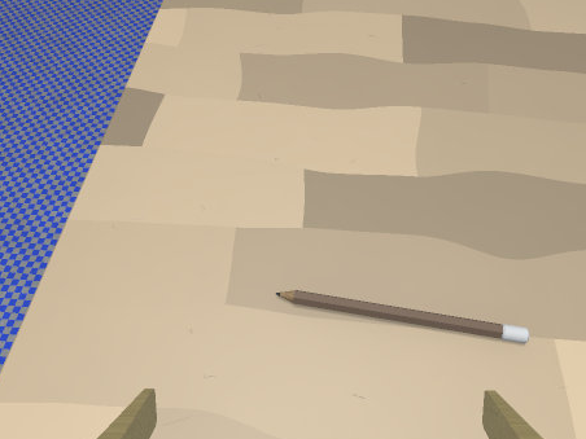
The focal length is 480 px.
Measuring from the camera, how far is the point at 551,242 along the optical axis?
0.300 metres

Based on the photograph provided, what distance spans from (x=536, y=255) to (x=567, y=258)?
19 mm

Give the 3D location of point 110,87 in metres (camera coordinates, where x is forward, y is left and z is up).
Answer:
(1.700, 0.631, 0.459)

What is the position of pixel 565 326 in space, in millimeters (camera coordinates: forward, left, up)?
(270, -154, -61)

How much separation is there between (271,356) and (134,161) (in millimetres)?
172

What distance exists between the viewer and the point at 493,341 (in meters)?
0.267

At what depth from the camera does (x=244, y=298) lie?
0.285 meters

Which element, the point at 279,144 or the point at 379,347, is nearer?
the point at 379,347

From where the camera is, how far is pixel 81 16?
1.928m

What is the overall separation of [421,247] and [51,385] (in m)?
0.224

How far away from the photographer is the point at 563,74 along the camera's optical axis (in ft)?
1.259

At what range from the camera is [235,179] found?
1.094ft

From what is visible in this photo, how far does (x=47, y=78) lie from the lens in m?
1.733

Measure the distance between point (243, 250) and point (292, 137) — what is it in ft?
0.323

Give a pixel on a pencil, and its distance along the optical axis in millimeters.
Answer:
[407,315], 268 millimeters

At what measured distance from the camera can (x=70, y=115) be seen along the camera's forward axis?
1.628 meters

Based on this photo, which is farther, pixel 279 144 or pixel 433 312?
pixel 279 144
